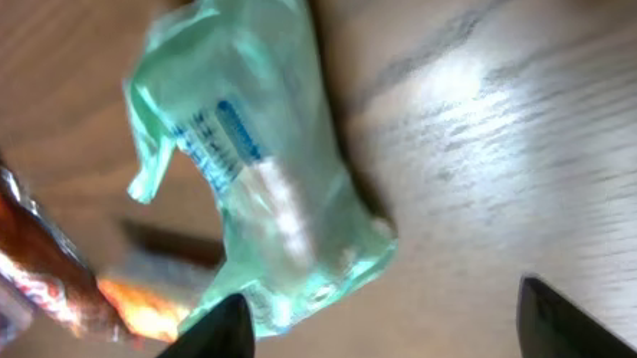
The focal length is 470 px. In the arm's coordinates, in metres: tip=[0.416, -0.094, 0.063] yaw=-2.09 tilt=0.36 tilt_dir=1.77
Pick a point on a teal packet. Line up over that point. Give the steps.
Teal packet: pixel (226, 102)
Where the gripper would land: (434, 122)
Gap right in the image ≈ -0.052 m
Gap up in the image ≈ 0.019 m
Image right, in the arm's axes = (cos(yaw), sin(yaw)) = (cos(-2.09), sin(-2.09)) = (-0.496, -0.868)
Image up, in the arm's axes = (-sin(yaw), cos(yaw)) = (0.868, -0.496)
Move = gap right × image right + gap up × image up = -0.052 × (-0.496, -0.868) + 0.019 × (0.868, -0.496) = (0.042, 0.036) m
New position = tip + move = (0.416, -0.094) + (0.042, 0.036) = (0.458, -0.058) m
Distance to move = √(0.042² + 0.036²) = 0.055 m
Lined up already (within 0.02 m)? 0.055 ≥ 0.02, so no
